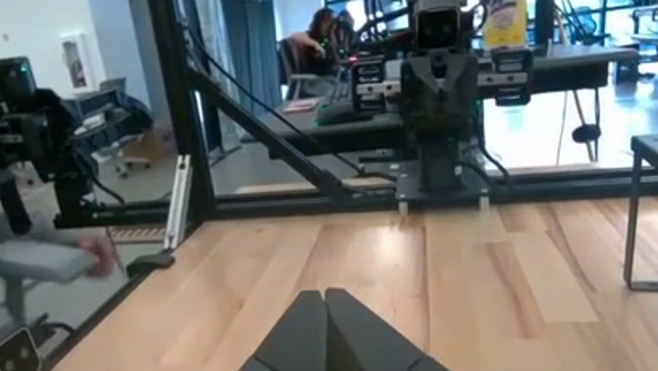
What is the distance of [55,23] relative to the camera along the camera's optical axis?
13.554ft

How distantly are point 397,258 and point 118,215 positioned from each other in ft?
1.61

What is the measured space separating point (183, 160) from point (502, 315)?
500 millimetres

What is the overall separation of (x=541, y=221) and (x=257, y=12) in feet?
14.44

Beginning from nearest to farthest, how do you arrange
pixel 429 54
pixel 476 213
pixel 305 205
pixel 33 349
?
pixel 33 349 < pixel 429 54 < pixel 476 213 < pixel 305 205

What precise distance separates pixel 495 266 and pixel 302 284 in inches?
7.93

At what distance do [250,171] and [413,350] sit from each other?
0.88 meters

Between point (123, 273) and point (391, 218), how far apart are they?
14.22 inches

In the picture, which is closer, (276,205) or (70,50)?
(276,205)

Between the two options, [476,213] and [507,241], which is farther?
[476,213]

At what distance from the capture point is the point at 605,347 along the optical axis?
408mm

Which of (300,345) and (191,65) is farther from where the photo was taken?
(191,65)

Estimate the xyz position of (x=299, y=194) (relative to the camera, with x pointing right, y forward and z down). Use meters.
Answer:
(-0.048, 0.818, 0.015)

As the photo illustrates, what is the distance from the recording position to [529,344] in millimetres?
421

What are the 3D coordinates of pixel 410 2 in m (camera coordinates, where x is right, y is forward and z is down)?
(0.088, 0.608, -0.202)

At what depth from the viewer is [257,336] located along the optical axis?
0.47m

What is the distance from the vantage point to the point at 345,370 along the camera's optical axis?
3.17 inches

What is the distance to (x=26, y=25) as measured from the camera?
4093mm

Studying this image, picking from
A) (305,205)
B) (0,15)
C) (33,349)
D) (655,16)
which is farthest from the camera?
(655,16)

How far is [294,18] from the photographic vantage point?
459.7cm

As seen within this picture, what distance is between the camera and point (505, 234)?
636mm

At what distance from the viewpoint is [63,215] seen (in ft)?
2.76

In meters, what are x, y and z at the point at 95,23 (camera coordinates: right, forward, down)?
(-1.913, 4.218, -1.327)
